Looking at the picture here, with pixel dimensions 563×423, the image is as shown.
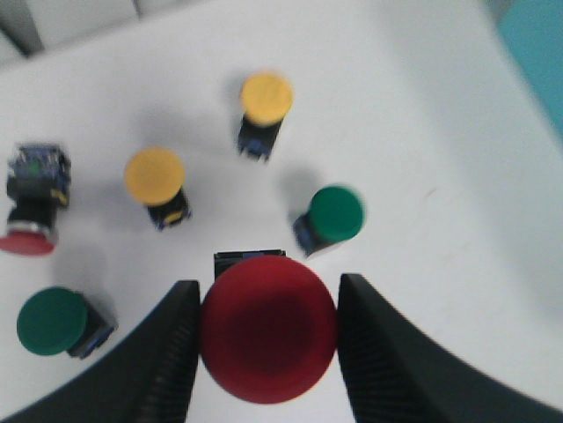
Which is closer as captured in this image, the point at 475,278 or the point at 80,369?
the point at 80,369

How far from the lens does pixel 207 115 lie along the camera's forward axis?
388 millimetres

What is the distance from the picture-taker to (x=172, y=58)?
15.81 inches

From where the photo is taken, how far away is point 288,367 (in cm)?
10.5

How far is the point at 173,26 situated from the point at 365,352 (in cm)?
38.8

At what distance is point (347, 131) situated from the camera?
396mm

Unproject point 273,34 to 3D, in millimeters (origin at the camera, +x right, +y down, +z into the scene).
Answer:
(-8, -152, 419)

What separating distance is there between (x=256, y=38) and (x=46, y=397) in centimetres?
39.2

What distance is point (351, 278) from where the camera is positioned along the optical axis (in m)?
0.11

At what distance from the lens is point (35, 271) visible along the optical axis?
0.34m

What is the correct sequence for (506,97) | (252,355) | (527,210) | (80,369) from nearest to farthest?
(252,355)
(80,369)
(527,210)
(506,97)

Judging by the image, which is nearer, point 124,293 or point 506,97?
point 124,293

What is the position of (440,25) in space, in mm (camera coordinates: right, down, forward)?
(159, -168, 437)

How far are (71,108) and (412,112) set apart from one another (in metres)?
0.31

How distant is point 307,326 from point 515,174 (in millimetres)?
358

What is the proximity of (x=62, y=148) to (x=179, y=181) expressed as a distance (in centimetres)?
14.4

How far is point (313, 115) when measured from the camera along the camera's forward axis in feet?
1.30

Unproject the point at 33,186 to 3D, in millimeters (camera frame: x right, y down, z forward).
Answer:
(-185, -4, 324)

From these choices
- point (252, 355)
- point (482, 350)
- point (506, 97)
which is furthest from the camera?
point (506, 97)

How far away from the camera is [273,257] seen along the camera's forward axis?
119mm

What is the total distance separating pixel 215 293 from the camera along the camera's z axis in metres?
0.11
